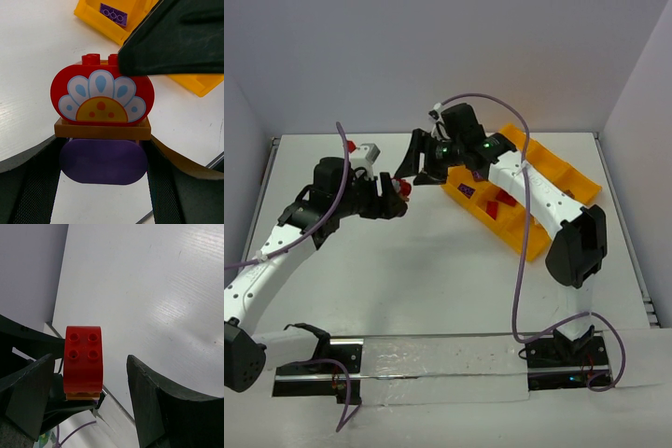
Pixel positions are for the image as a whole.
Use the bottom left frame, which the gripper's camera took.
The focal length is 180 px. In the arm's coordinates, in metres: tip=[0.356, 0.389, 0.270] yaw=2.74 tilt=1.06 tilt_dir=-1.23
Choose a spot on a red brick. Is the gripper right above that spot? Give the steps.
Red brick: at (82, 357)
Where the gripper would land: (208, 329)
Error right in the picture ≈ -0.014 m
Error up in the picture ≈ -0.003 m
Picture right, in the arm's axes = (cos(yaw), sin(yaw)) = (cos(2.74), sin(2.74)) = (-0.920, 0.391)
Picture up, in the arm's axes = (-sin(yaw), cos(yaw)) = (-0.391, -0.920)
Move = error right × picture right + error up × picture up = -0.014 × (-0.920, 0.391) + (-0.003) × (-0.391, -0.920) = (0.014, -0.003) m
New position = tip + move = (0.356, 0.389) + (0.014, -0.003) = (0.370, 0.386) m
Distance to move = √(0.014² + (-0.003)²) = 0.014 m
Lined up (within 0.02 m)? 0.014 < 0.02, so yes
